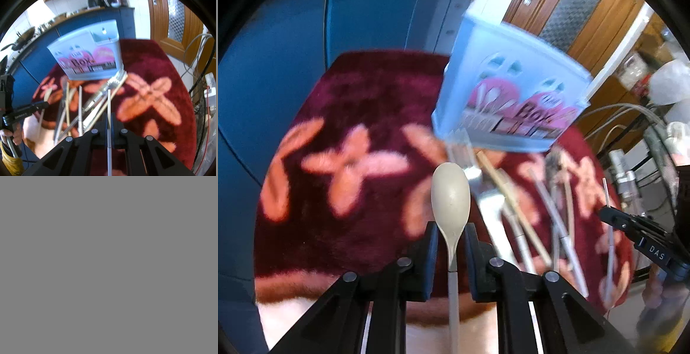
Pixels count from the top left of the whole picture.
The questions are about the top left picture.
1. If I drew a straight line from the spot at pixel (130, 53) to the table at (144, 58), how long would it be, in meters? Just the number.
0.060
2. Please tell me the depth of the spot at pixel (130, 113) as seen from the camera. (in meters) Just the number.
0.154
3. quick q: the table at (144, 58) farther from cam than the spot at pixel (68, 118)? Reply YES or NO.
YES
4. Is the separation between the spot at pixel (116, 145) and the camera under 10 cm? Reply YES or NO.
YES
